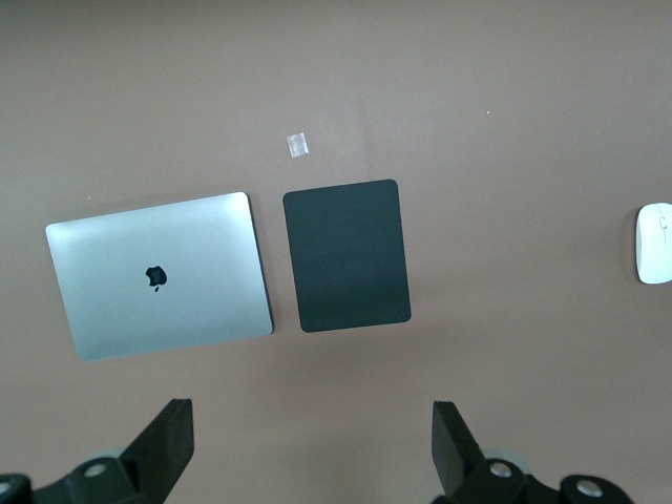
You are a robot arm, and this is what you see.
would the laptop at (164, 277) be more than 50 cm across
(yes/no)
=> no
Measure how far the laptop at (164, 277) and the white mouse at (654, 219) are from each other. Tell me briefly.
=> approx 69.9 cm
Please tell me the depth of the white mouse at (654, 219) as seen from the camera. Tell me briefly.
=> 55.9 cm or so.
Find the depth of the laptop at (164, 277). Tell me briefly.
=> Around 59.5 cm.
The length of the laptop at (164, 277) is what? Tell me briefly.
=> close to 30.7 cm
